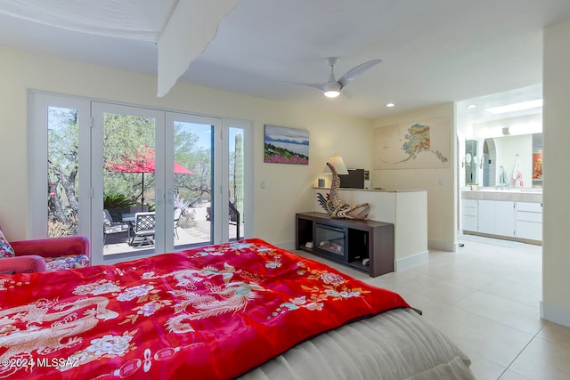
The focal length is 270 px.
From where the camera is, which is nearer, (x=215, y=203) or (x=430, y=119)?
(x=215, y=203)

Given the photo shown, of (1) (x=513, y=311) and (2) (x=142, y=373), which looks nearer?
(2) (x=142, y=373)

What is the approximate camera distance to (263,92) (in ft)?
13.4

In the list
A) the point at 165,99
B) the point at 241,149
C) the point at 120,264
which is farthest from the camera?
the point at 241,149

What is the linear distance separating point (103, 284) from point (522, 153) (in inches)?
296

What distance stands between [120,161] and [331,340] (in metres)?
3.34

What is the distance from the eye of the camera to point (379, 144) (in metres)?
5.71

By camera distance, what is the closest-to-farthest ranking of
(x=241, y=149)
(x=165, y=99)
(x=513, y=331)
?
(x=513, y=331) < (x=165, y=99) < (x=241, y=149)

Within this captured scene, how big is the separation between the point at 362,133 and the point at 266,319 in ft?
17.0

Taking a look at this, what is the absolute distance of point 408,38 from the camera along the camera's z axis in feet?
8.19

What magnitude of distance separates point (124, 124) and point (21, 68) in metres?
1.01

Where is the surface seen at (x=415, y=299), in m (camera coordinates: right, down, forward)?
(1.35, 1.13, 2.77)

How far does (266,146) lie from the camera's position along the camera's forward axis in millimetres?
4387

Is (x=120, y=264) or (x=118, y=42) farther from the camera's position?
(x=118, y=42)

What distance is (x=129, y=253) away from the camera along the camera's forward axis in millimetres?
3414

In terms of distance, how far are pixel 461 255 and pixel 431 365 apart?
397 centimetres

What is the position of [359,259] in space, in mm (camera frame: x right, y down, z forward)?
(1096, 1024, 3953)

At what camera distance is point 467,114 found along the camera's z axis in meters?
5.43

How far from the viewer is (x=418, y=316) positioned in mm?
1277

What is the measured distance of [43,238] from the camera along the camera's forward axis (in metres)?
2.75

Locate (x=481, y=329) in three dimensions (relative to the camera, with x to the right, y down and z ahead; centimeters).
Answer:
(161, 115, 220)

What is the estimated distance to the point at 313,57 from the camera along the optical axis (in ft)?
9.41

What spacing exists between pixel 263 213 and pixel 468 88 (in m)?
3.52
